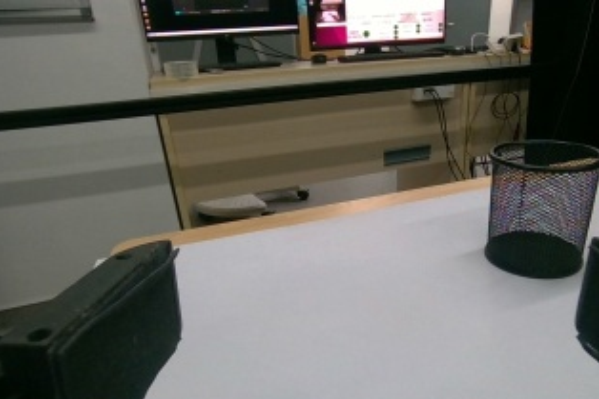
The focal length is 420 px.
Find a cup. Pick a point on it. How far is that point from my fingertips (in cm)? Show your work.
Where the fingertips would meet: at (367, 256), depth ≈ 11.4 cm
Cup: at (542, 205), depth ≈ 32.4 cm
Ahead = object depth - fingertip depth = 32.4 - 11.4 = 21.0 cm
Right of the fingertips ≈ 15.5 cm
Down from the fingertips ≈ -2.6 cm
Distance = √(ahead² + right² + down²) = √(21.0² + 15.5² + (-2.6)²) = 26.2 cm
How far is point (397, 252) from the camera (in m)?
0.406
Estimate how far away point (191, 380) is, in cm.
26.1
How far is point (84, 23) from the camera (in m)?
1.159
